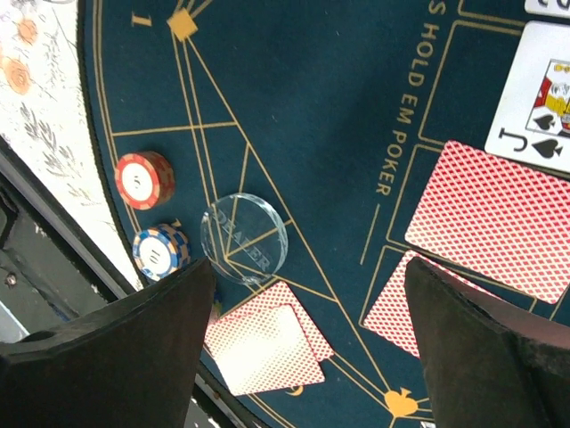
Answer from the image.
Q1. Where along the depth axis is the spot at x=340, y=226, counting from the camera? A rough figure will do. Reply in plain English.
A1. Looking through the camera, the spot at x=340, y=226 is about 24 centimeters away.

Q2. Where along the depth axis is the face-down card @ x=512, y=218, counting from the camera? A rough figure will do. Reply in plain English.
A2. Looking through the camera, the face-down card @ x=512, y=218 is about 20 centimeters away.

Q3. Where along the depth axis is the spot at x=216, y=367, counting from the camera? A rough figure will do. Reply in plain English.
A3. Looking through the camera, the spot at x=216, y=367 is about 32 centimeters away.

